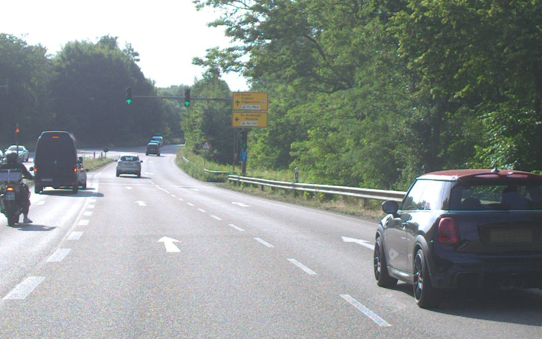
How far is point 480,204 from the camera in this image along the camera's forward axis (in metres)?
13.5

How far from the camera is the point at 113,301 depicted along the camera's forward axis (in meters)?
15.0

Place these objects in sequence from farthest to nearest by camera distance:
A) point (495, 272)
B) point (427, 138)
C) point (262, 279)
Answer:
point (427, 138) > point (262, 279) > point (495, 272)

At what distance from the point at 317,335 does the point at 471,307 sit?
1806 mm

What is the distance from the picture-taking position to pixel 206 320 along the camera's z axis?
43.8ft

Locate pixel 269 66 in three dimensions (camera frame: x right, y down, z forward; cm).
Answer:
(-4, -461, 6276)

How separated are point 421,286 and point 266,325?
275 centimetres

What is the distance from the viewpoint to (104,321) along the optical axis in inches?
520

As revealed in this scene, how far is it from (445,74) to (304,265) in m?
18.2

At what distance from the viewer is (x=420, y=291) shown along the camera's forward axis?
1590 cm

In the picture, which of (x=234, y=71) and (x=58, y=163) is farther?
(x=234, y=71)

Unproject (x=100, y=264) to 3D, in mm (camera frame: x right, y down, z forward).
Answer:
(-2525, 1390, 20400)

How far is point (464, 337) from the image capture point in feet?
40.4

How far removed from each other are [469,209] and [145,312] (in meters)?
3.39

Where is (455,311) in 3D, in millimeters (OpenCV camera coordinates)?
(1774, 1358, 13358)

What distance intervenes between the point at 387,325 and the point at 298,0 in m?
55.5

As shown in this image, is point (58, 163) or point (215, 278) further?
point (58, 163)

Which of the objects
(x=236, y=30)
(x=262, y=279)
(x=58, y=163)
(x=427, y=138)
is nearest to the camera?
(x=262, y=279)

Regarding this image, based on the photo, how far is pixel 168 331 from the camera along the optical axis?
12419mm

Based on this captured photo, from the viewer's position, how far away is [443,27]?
34.2 meters

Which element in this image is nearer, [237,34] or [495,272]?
[495,272]

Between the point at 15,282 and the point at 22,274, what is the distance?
1411 mm

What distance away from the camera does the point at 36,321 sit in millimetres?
13145
